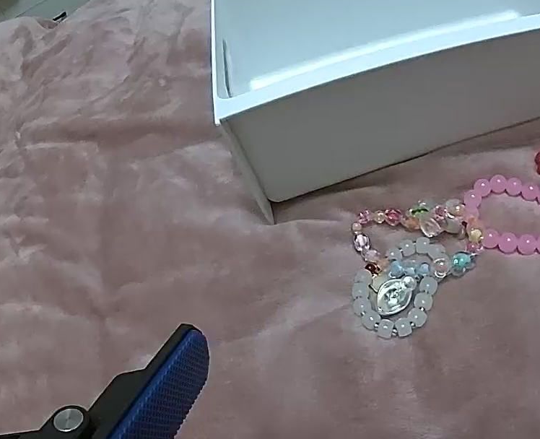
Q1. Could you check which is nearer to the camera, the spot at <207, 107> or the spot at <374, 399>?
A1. spot at <374, 399>

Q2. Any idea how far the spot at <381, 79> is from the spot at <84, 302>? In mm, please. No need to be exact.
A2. 242

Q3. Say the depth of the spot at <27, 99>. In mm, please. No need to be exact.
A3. 480

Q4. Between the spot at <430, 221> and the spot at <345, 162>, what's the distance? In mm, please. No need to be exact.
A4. 68

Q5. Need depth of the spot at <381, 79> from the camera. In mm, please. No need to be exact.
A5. 232

